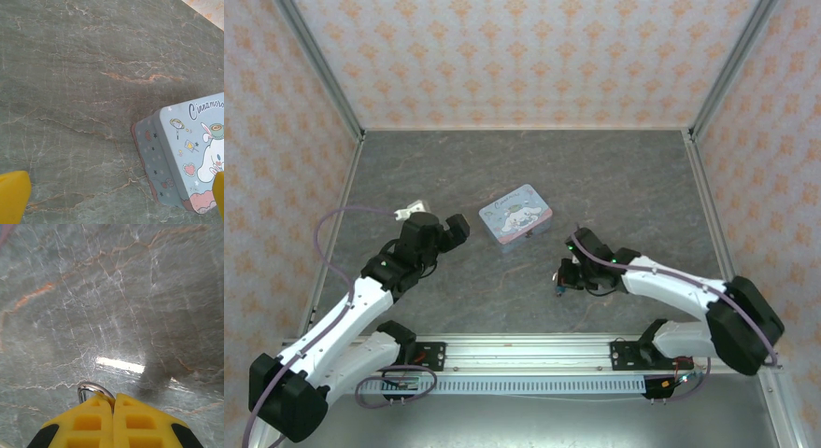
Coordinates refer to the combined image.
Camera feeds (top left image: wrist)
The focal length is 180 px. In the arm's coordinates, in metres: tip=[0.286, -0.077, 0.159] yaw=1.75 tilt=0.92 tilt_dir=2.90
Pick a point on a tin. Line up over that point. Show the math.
Tin: pixel (205, 149)
Where the gripper would land: (63, 181)
Error right in the image ≈ 0.159 m
Error up in the image ≈ 0.037 m
Image right, in the arm's axes = (cos(yaw), sin(yaw)) = (cos(1.75), sin(1.75)) = (-0.178, 0.984)
Image up, in the arm's axes = (-sin(yaw), cos(yaw)) = (-0.984, -0.178)
Move = error right × image right + error up × image up = 0.159 × (-0.178, 0.984) + 0.037 × (-0.984, -0.178) = (-0.065, 0.150) m
Target = tip + move = (0.286, -0.077) + (-0.065, 0.150) = (0.221, 0.073) m
Distance to move = √((-0.065)² + 0.150²) = 0.163 m
Lined up before moving (within 0.02 m)? 0.163 ≥ 0.02, so no
